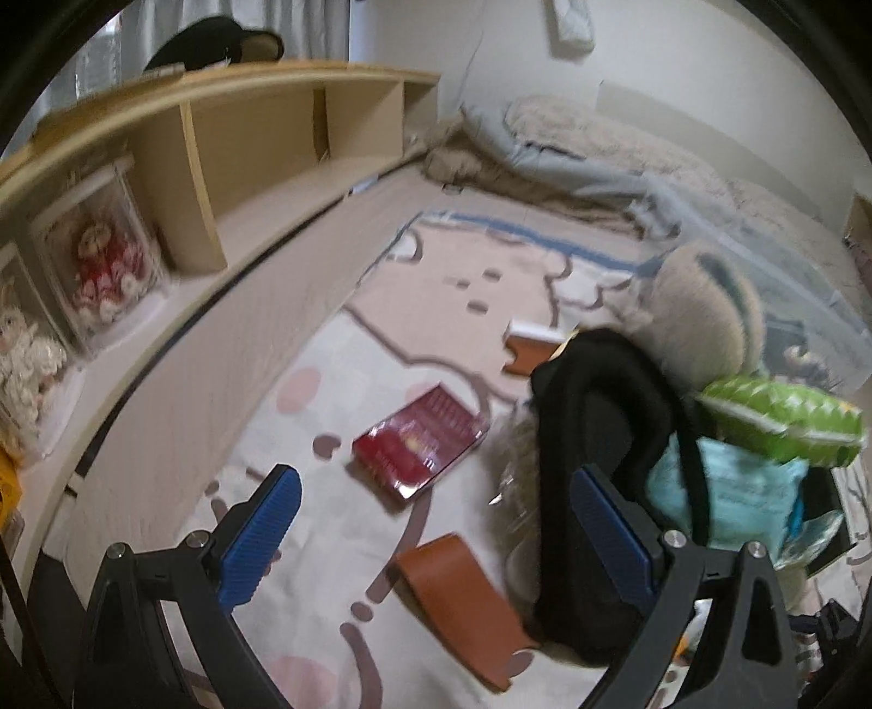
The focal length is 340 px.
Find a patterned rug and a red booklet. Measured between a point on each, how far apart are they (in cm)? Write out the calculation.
Patterned rug: at (436, 284), depth: about 40.3 cm
Red booklet: at (420, 448), depth: about 22.4 cm
Gap across the image: about 16.1 cm
Depth gap = 40.3 - 22.4 = 17.9 cm
Distance = sqrt(gap across the image^2 + depth gap^2) = sqrt(16.1^2 + 17.9^2) = 24.1 cm
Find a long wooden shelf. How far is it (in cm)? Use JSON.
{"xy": [262, 153], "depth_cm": 59.9}
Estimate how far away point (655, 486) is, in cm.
17.1
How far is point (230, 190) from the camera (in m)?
0.553
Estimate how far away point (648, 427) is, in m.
0.172
